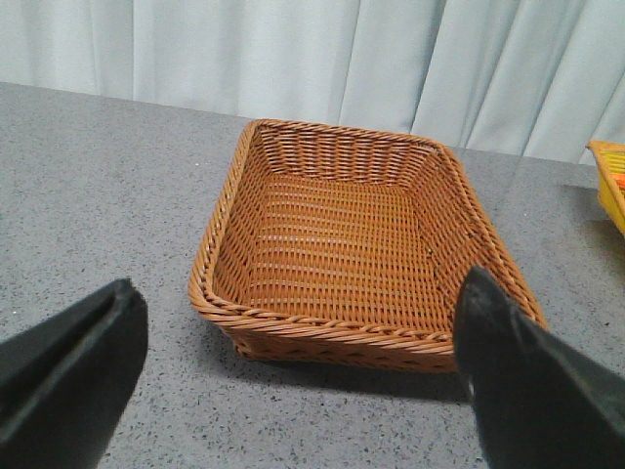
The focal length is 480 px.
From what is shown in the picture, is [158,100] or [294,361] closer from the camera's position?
[294,361]

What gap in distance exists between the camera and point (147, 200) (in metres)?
0.509

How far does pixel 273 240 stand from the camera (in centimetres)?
46.0

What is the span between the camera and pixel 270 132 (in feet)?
1.861

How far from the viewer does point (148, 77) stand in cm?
71.9

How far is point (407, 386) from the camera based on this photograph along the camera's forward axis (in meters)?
0.349

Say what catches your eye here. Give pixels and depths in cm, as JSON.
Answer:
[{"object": "brown wicker basket", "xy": [342, 333], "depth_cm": 29.3}]

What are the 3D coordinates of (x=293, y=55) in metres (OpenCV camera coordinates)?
(-0.029, -0.231, 0.703)

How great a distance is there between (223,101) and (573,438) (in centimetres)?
72.4

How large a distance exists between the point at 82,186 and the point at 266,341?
315mm

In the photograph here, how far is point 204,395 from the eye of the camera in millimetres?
319

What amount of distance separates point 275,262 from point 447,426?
0.630 feet

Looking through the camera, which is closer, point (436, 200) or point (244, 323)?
point (244, 323)

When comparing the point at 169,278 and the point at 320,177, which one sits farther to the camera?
the point at 320,177

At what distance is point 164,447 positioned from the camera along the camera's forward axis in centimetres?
28.6

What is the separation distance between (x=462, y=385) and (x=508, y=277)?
0.089 metres

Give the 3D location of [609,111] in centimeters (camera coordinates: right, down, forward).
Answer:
(45.2, -15.4, 73.7)

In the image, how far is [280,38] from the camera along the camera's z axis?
69.1cm
